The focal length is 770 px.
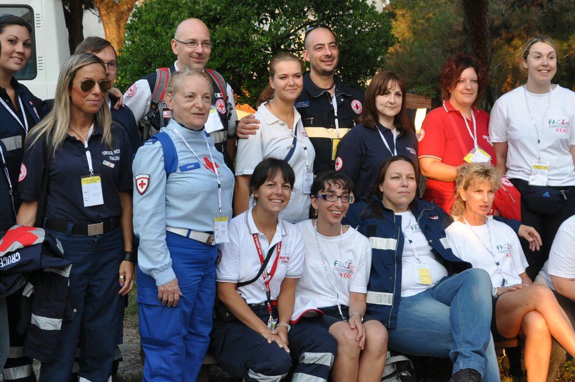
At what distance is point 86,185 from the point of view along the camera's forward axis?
3.63 m

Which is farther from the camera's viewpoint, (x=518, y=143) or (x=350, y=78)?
(x=350, y=78)

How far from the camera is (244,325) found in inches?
156

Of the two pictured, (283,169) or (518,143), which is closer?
(283,169)

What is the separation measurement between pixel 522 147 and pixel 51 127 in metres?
2.98

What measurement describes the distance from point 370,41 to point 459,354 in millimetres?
3529

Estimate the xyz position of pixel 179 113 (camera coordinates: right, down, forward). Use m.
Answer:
(-0.53, -0.38, 3.76)

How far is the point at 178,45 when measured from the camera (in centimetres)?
442

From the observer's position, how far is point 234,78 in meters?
6.48

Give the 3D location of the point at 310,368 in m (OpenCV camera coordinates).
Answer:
(0.11, 0.88, 3.81)

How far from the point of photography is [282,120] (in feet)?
14.8

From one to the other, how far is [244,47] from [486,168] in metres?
2.70

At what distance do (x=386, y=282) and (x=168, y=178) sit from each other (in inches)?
52.2

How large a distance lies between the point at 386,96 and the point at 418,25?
1605 cm

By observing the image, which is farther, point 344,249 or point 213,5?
point 213,5

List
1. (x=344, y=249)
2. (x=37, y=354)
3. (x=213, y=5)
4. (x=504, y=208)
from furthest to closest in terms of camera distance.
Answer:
(x=213, y=5), (x=504, y=208), (x=344, y=249), (x=37, y=354)

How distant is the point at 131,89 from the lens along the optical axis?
4349 mm

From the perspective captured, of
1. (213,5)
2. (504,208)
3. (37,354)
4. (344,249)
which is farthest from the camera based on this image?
(213,5)

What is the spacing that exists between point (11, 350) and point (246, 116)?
5.80 ft

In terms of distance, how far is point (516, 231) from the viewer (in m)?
4.78

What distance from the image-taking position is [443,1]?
767 inches

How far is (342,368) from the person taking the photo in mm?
3872

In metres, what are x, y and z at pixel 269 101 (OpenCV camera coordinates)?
(-0.11, -0.56, 4.74)
